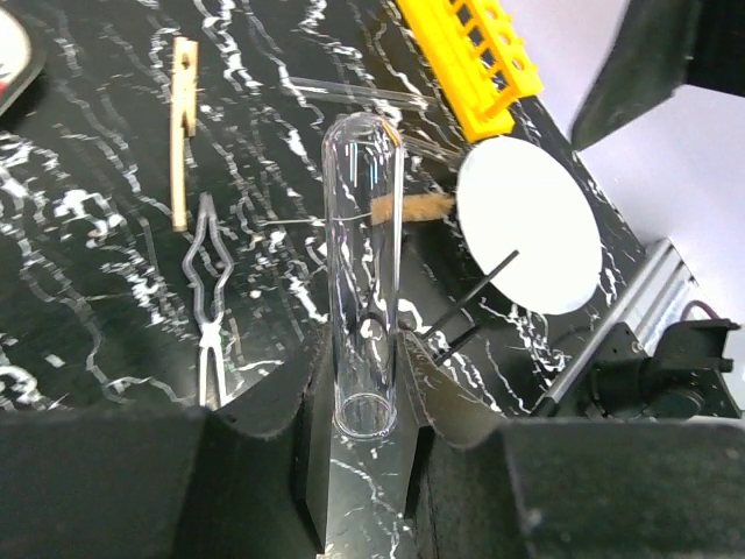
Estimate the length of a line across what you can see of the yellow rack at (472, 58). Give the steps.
True span ≈ 10.1 cm
Edges: (434, 75), (515, 34)
Span in pixels = √((515 − 434)² + (75 − 34)²) = 91 px
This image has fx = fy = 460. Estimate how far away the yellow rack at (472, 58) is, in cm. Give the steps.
Depth = focal length × true span / span in pixels = 460 × 10.1 / 91 = 51.1 cm
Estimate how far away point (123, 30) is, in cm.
38.4
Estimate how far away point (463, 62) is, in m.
0.55
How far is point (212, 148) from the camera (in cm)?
39.1
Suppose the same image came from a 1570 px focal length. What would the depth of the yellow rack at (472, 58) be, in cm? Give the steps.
Depth = focal length × true span / span in pixels = 1570 × 10.1 / 91 = 174.3 cm
